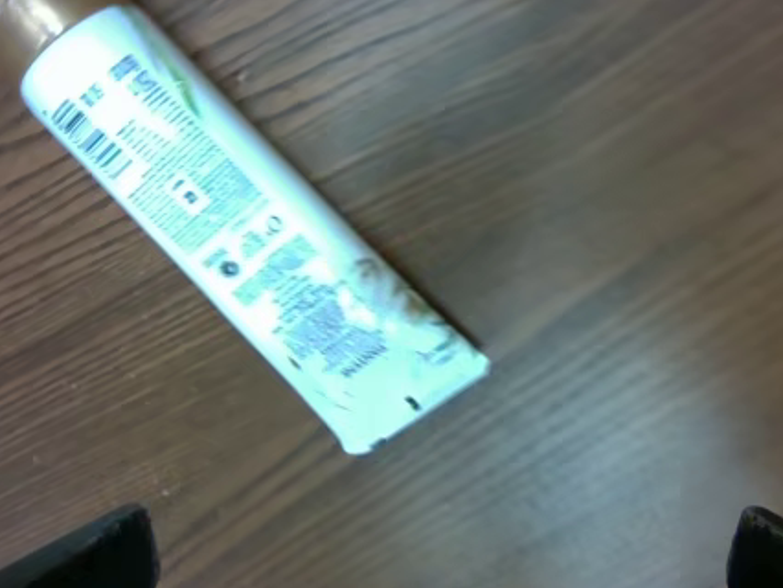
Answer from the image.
the barcode @ (76, 118) lateral offset from jaws	117 mm left
the tube @ (254, 241) lateral offset from jaws	67 mm left
depth of the barcode @ (76, 118)	189 mm
camera-to-tube @ (254, 241) distance	213 mm
